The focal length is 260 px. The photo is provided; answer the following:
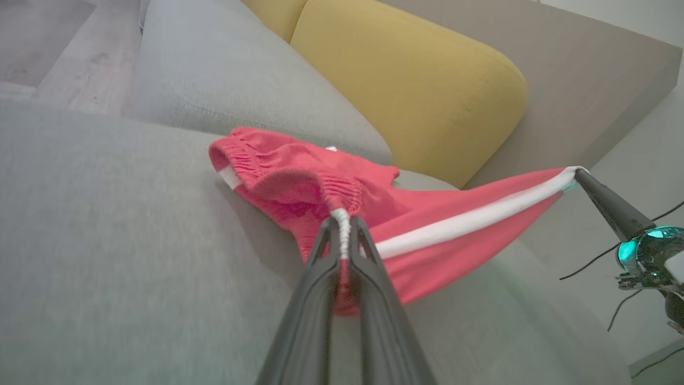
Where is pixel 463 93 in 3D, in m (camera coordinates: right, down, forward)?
(0.306, -0.282, 0.654)

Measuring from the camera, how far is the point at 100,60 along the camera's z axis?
39.82 inches

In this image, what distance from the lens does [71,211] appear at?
13.7 cm

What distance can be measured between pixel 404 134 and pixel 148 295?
0.74 metres

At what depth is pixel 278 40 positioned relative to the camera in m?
1.07

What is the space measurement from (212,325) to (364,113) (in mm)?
860

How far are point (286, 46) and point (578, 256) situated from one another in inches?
53.30

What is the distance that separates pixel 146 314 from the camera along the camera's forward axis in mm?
118

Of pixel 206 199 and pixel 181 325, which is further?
pixel 206 199

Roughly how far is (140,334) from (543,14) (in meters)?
1.18

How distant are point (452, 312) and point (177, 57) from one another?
24.17 inches

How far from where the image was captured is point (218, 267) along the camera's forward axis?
0.504ft

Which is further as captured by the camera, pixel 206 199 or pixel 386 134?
pixel 386 134

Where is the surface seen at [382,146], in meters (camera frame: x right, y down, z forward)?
(0.108, -0.155, 0.702)

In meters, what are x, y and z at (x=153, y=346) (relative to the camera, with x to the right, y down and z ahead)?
(-0.083, 0.063, 0.111)

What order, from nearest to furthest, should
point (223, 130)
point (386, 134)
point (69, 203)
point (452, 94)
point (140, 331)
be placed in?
point (140, 331) → point (69, 203) → point (223, 130) → point (452, 94) → point (386, 134)

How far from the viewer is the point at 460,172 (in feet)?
2.73

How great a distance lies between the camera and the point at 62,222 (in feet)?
0.43

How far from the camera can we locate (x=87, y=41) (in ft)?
3.53

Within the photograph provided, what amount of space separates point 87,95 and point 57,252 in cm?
107.0

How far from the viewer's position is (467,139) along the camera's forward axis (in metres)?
0.71

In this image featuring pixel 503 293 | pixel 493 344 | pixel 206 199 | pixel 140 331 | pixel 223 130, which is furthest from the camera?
pixel 223 130

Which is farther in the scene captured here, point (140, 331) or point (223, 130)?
point (223, 130)
